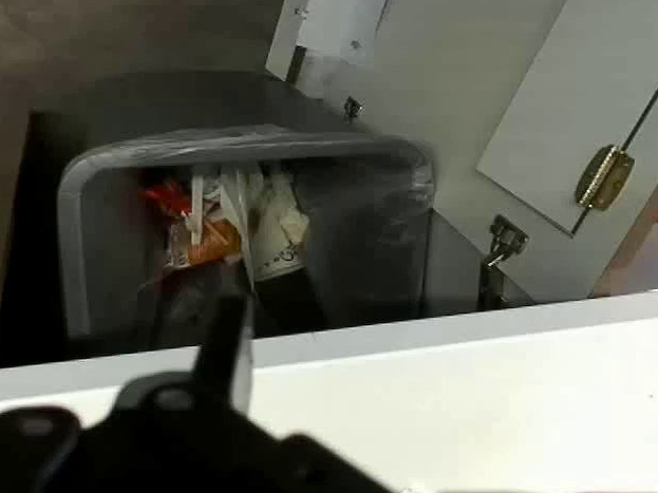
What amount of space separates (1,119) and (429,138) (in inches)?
24.61

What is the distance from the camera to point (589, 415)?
0.615 m

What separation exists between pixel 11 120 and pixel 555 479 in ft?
2.885

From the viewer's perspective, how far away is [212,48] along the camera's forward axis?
1.257 m

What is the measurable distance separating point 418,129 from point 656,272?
1.199 feet

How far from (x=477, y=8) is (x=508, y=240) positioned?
0.308m

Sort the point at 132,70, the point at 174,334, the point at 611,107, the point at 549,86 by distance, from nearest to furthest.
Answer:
the point at 611,107 → the point at 549,86 → the point at 174,334 → the point at 132,70

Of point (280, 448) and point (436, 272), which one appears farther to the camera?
point (436, 272)

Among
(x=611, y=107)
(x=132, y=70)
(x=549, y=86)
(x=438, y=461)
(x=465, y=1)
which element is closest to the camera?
(x=438, y=461)

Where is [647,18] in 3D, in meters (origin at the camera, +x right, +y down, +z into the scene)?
(0.263, -0.188, 0.646)

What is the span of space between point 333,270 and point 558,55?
1.230 ft

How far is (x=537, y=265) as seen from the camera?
2.254ft

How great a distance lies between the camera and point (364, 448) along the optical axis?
0.562 meters

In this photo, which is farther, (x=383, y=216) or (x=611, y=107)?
(x=383, y=216)

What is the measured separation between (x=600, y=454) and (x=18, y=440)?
61.5 centimetres

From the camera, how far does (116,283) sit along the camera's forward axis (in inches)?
34.31

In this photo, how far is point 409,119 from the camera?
96.1cm

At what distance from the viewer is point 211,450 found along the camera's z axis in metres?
0.103

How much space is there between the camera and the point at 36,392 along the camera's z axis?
478 millimetres

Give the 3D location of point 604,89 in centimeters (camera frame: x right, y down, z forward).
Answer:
(23.5, -13.4, 66.7)

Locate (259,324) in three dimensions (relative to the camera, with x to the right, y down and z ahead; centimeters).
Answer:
(-9.3, 10.4, 102.7)

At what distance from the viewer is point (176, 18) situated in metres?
1.222

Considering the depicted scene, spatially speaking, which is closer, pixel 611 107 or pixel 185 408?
pixel 185 408
